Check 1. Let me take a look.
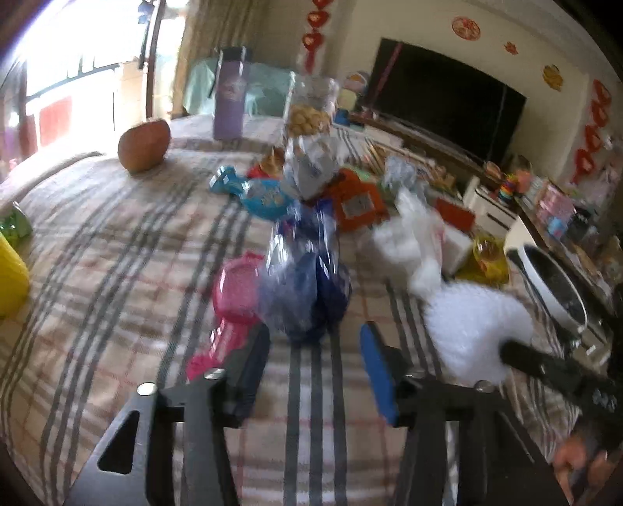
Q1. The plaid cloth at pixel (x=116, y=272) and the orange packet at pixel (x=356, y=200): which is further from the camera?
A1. the orange packet

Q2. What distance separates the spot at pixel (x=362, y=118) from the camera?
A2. about 150.6 centimeters

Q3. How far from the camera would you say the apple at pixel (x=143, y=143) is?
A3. about 22.2 centimeters

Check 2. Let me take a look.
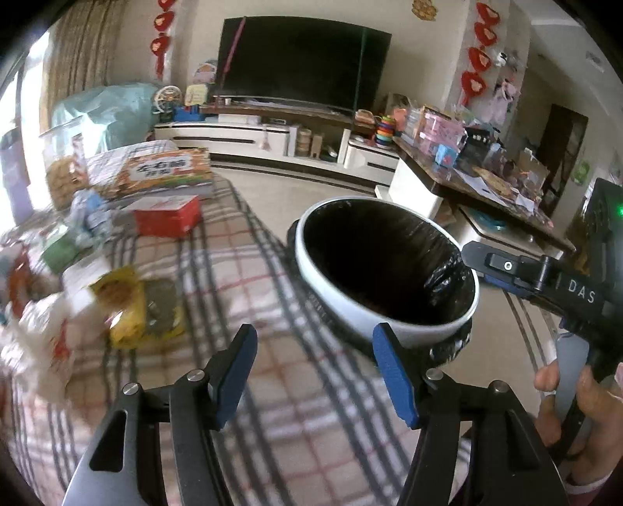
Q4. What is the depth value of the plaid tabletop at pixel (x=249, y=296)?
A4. about 17.9 centimeters

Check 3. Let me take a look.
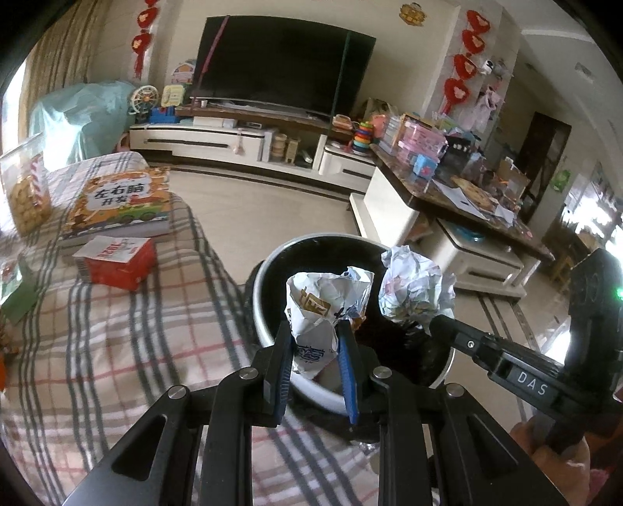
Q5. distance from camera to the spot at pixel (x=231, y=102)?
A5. about 128.3 centimeters

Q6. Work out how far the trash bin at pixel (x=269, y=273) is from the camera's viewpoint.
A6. about 20.6 centimeters

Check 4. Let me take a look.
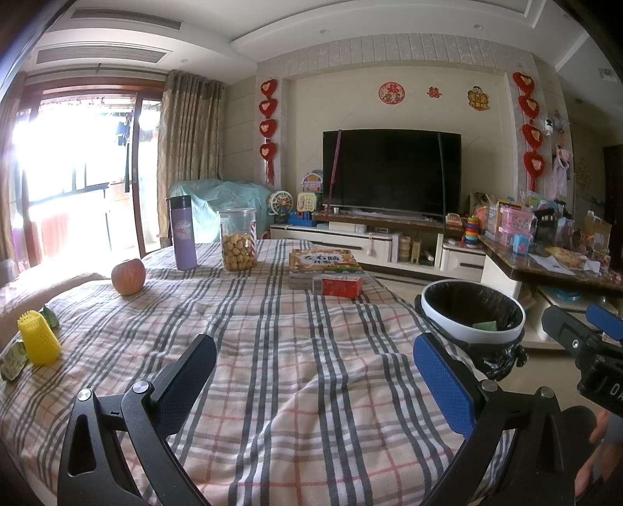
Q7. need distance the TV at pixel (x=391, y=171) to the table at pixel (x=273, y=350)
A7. about 175.3 centimeters

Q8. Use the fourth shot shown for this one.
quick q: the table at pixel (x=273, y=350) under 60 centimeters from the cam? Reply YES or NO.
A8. YES

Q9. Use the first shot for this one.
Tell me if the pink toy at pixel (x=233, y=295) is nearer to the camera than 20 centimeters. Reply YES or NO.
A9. YES

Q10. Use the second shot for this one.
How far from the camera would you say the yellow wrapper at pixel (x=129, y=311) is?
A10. about 11.2 centimeters

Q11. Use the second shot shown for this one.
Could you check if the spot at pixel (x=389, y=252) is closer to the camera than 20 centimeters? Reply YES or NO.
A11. NO

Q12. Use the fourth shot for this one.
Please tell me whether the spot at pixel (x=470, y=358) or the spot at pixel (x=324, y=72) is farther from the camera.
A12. the spot at pixel (x=324, y=72)

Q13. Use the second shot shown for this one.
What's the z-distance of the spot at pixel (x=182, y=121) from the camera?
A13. about 136.0 centimeters

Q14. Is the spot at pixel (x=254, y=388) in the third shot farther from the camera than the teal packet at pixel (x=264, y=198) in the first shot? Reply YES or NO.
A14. NO

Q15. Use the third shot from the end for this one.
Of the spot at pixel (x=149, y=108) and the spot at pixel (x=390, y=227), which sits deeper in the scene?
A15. the spot at pixel (x=149, y=108)

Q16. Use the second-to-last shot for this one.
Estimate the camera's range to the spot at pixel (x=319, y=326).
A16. about 10.2 centimeters

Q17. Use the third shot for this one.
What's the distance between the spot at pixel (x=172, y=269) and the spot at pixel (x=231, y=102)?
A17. about 162.4 centimeters

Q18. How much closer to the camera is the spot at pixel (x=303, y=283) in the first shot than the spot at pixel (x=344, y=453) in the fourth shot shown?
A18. 4.5 centimeters

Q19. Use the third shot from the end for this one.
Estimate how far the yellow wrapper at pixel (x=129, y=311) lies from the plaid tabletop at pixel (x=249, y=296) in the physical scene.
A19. about 9.2 centimeters

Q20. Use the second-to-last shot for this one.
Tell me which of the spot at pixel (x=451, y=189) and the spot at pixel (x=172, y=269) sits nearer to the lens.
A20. the spot at pixel (x=172, y=269)

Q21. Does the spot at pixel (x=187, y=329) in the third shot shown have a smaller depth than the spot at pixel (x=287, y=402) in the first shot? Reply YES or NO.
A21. NO

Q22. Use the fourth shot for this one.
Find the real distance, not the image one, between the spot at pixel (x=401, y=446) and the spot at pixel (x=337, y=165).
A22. about 198.0 centimeters

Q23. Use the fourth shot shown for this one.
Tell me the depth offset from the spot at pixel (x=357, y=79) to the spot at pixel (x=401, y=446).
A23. about -156.3 centimeters

